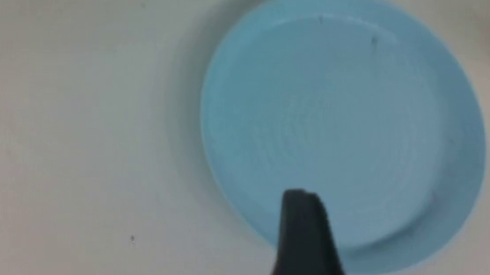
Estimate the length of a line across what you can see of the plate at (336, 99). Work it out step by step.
Physical size ≈ 18.7 cm
Edges: (206, 75), (481, 181)
Size in the image = √((481 - 206)² + (181 - 75)²) = 295 px
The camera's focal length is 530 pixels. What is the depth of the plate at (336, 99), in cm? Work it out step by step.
Depth = focal length · physical size / size in the image = 530 · 18.7 / 295 = 33.6 cm
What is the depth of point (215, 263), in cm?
29.7
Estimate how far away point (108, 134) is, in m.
0.312
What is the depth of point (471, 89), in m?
0.363
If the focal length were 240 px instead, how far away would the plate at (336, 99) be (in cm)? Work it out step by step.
Depth = focal length · physical size / size in the image = 240 · 18.7 / 295 = 15.2 cm
